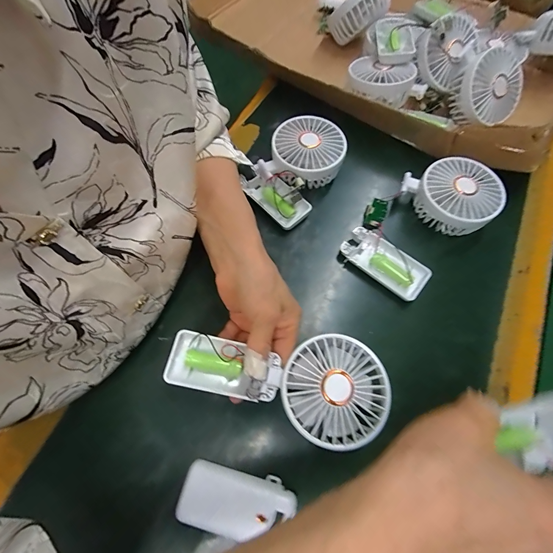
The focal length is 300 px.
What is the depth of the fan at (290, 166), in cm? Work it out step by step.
Edge pixels: (331, 121), (264, 211)
True span ≈ 13.7 cm
Span in the image = √((331 − 264)² + (211 − 121)²) = 112 px
Depth = focal length × true span / span in the image = 300 × 13.7 / 112 = 36.7 cm
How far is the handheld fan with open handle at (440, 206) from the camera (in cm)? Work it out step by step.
Edge pixels: (482, 163), (371, 277)
True span ≈ 17.7 cm
Span in the image = √((482 − 371)² + (277 − 163)²) = 159 px
Depth = focal length × true span / span in the image = 300 × 17.7 / 159 = 33.4 cm
